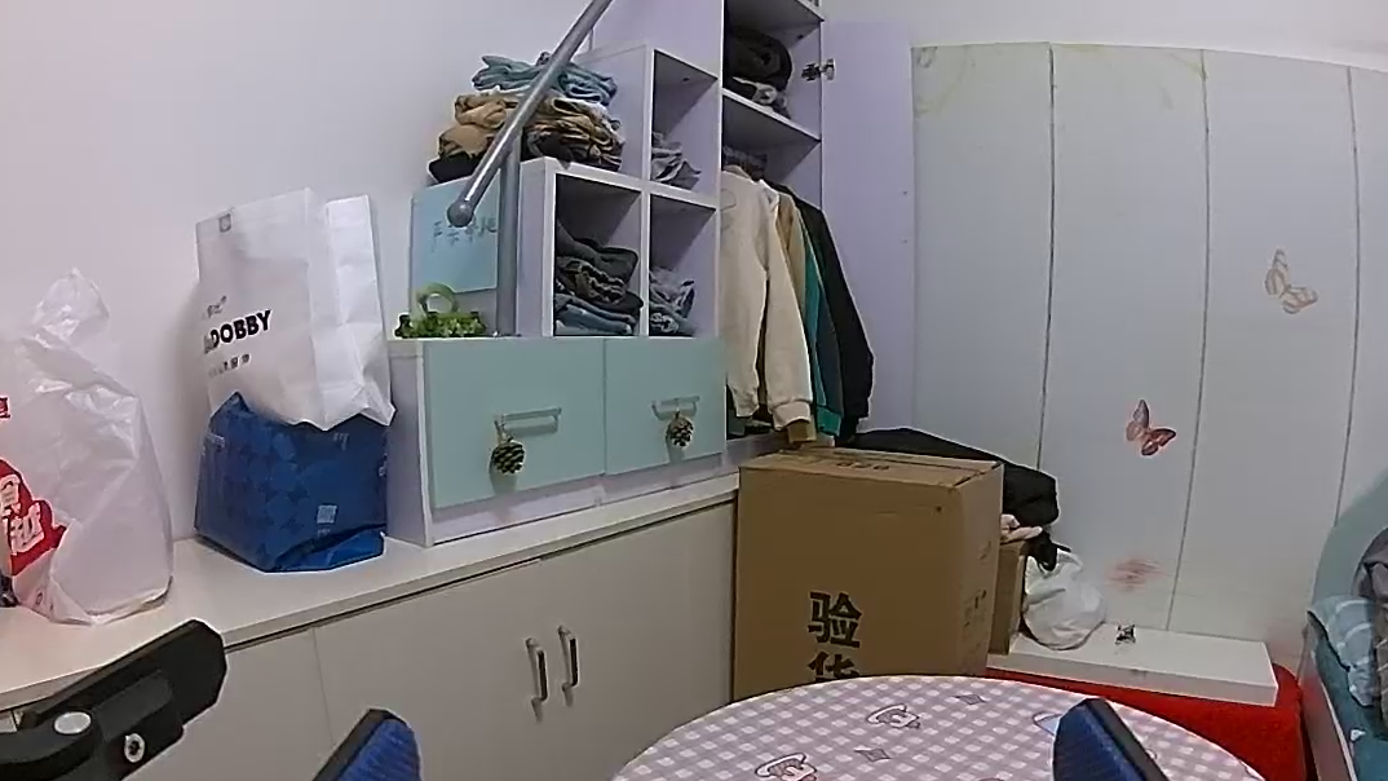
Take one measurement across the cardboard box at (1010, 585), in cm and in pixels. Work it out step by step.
True size ≈ 24.4 cm
Edge pixels: (1004, 652), (1014, 542)
Apparent size = √((1014 - 1004)² + (652 - 542)²) = 110 px
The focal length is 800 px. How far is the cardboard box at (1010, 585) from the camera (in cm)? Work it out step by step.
Depth = focal length · true size / apparent size = 800 · 24.4 / 110 = 177.5 cm
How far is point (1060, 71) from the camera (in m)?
1.690
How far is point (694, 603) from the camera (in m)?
1.466
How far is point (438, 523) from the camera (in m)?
1.079
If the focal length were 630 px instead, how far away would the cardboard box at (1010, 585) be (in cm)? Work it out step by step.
Depth = focal length · true size / apparent size = 630 · 24.4 / 110 = 139.7 cm
